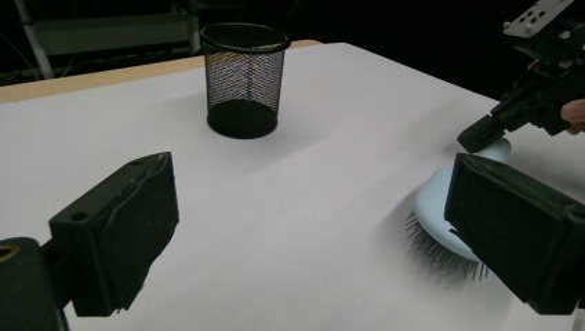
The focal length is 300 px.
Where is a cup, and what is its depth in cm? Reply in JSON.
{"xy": [257, 69], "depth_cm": 28.2}
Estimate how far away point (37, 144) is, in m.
0.279
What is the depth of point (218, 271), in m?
0.203
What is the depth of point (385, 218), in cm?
26.2
